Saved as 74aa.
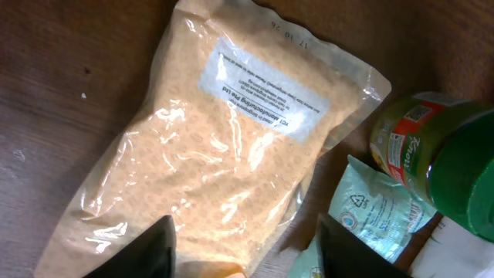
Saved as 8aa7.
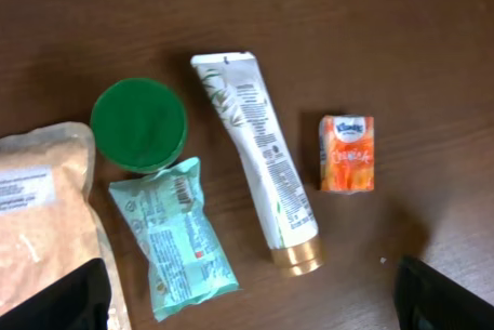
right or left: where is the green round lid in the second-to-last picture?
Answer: right
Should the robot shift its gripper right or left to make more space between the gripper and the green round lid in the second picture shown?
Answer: right
